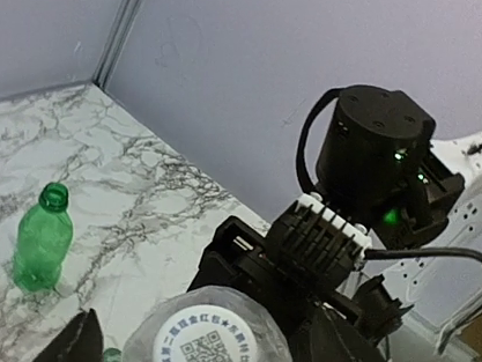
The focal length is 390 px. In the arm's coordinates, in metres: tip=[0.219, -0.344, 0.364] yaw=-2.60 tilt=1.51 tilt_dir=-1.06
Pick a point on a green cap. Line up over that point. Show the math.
Green cap: at (53, 197)
Spot straight below the gripper: (188, 351)
Error right in the picture ≈ -0.075 m
Error up in the picture ≈ 0.234 m
Picture right, in the arm's axes = (cos(yaw), sin(yaw)) = (cos(-2.60), sin(-2.60)) = (-0.857, -0.516)
Picture up, in the arm's axes = (-sin(yaw), cos(yaw)) = (0.516, -0.857)
Move = error right × picture right + error up × picture up = -0.075 × (-0.857, -0.516) + 0.234 × (0.516, -0.857) = (0.185, -0.162) m
Target = tip + move = (0.219, -0.344) + (0.185, -0.162) = (0.404, -0.506) m
Distance to move = √(0.185² + (-0.162)²) = 0.246 m
Lined up to begin with (within 0.02 m)? 0.246 ≥ 0.02, so no
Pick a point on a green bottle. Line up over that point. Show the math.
Green bottle: at (46, 228)
Spot straight below the gripper: (188, 351)
Error right in the picture ≈ -0.072 m
Error up in the picture ≈ 0.222 m
Picture right, in the arm's axes = (cos(yaw), sin(yaw)) = (cos(-2.60), sin(-2.60)) = (-0.857, -0.516)
Picture up, in the arm's axes = (-sin(yaw), cos(yaw)) = (0.516, -0.857)
Move = error right × picture right + error up × picture up = -0.072 × (-0.857, -0.516) + 0.222 × (0.516, -0.857) = (0.176, -0.153) m
Target = tip + move = (0.219, -0.344) + (0.176, -0.153) = (0.395, -0.497) m
Distance to move = √(0.176² + (-0.153)²) = 0.233 m
Lined up to begin with (within 0.02 m)? 0.233 ≥ 0.02, so no
